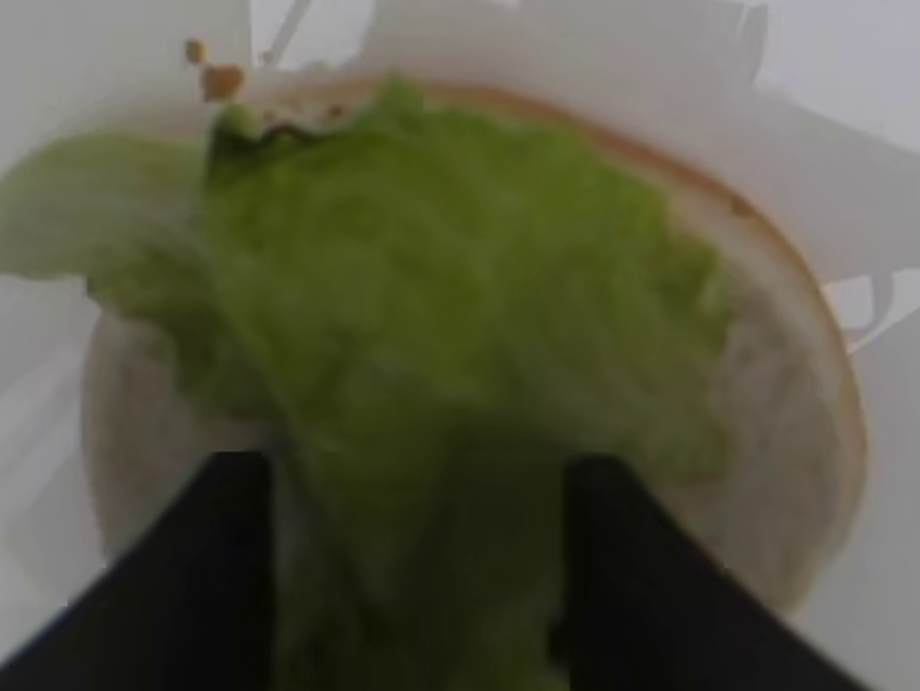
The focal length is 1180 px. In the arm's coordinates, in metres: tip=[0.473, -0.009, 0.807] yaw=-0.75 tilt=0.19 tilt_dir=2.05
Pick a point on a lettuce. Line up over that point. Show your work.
Lettuce: pixel (443, 305)
Where the gripper would land: (420, 548)
Error right in the image: about 0.002 m
Error up in the image: about 0.028 m
Image right, in the arm's axes = (cos(yaw), sin(yaw)) = (cos(-0.75), sin(-0.75)) = (0.732, -0.682)
Image up, in the arm's axes = (-sin(yaw), cos(yaw)) = (0.682, 0.732)
Move = error right * image right + error up * image up = 0.002 * (0.732, -0.682) + 0.028 * (0.682, 0.732) = (0.021, 0.019) m
New position = tip + move = (0.473, -0.009) + (0.021, 0.019) = (0.494, 0.010) m
Distance to move = sqrt(0.021^2 + 0.019^2) = 0.028 m
Lined up already (within 0.02 m)? 0.028 >= 0.02, so no
